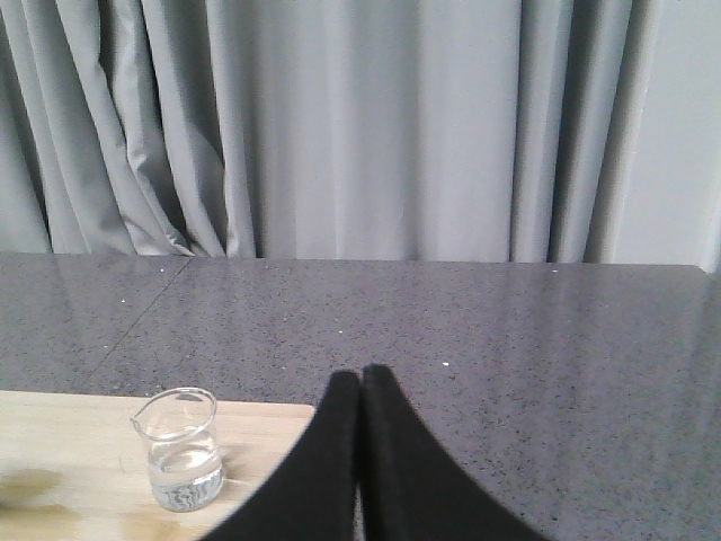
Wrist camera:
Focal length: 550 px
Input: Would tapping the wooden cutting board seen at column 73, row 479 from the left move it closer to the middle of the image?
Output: yes
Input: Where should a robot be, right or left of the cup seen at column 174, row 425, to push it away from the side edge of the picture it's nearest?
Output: left
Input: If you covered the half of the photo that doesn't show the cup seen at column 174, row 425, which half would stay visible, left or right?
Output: left
